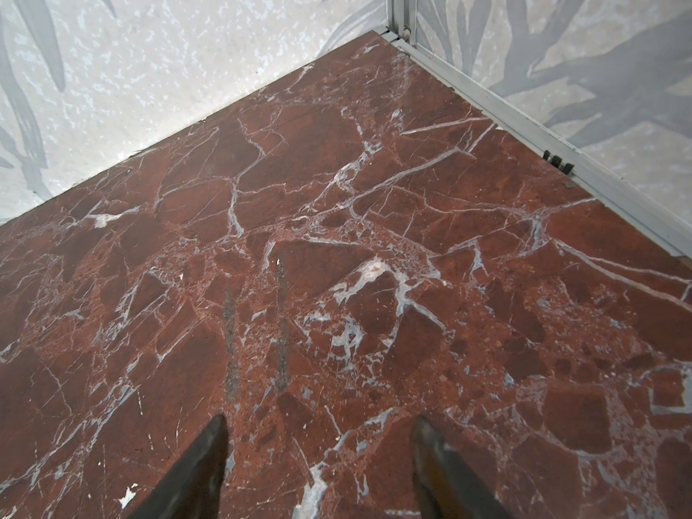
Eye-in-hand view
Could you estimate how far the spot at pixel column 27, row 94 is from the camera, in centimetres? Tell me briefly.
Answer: Close to 32.7 cm.
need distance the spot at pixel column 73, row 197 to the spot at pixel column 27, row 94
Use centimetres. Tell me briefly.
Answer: It's about 12.3 cm.
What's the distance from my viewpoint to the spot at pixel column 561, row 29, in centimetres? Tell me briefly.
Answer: I'd say 29.4 cm.
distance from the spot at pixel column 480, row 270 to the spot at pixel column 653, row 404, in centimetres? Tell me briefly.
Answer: approx 10.9 cm
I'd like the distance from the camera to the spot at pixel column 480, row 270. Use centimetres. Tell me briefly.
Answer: It's 23.2 cm away.
